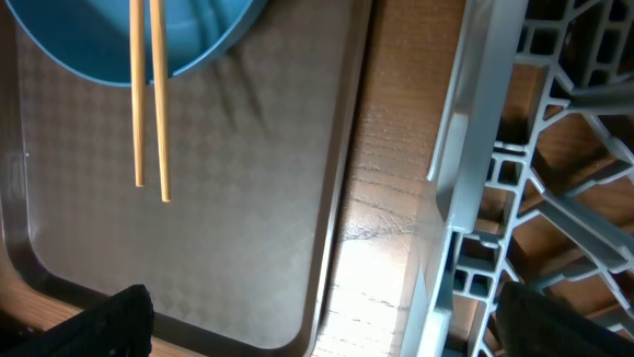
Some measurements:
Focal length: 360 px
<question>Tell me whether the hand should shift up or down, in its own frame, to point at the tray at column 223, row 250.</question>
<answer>Down.</answer>
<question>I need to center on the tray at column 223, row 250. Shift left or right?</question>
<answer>Left.</answer>
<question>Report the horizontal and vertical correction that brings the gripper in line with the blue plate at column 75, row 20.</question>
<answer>Left by 16.6 cm, up by 7.3 cm.</answer>
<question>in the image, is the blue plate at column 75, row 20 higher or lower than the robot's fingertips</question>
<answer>Higher.</answer>
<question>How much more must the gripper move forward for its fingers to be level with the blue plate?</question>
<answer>19.2 cm.</answer>
